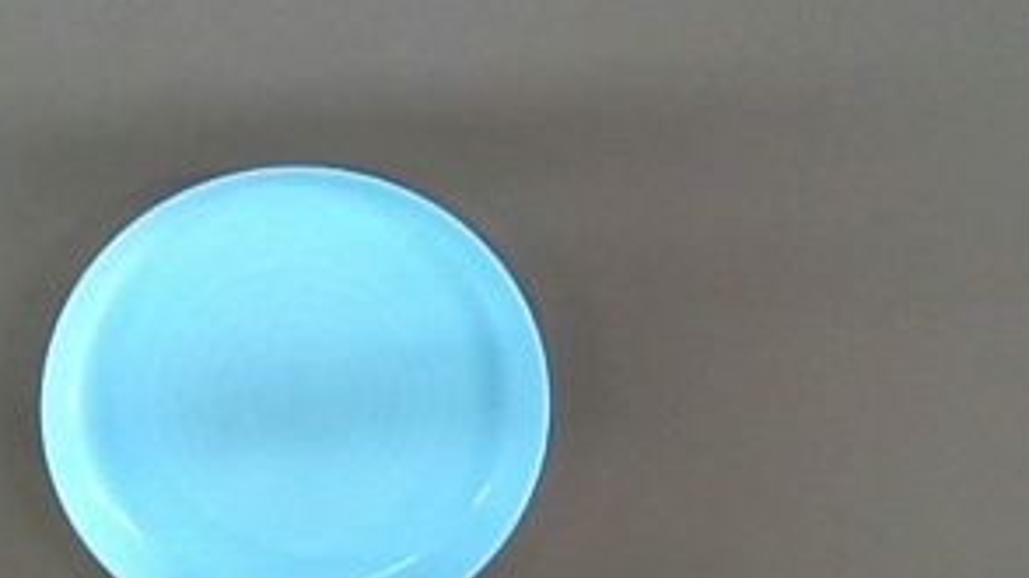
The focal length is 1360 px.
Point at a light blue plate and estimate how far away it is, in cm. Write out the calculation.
Pixel: (299, 394)
Edge pixels: (43, 408), (547, 408)
Size in the image = 547 - 43 = 504 px
True size ≈ 18.5 cm
Depth = focal length · true size / size in the image = 1360 · 18.5 / 504 = 49.9 cm
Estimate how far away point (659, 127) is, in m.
0.496
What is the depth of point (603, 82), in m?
0.491
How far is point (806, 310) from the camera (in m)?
0.516
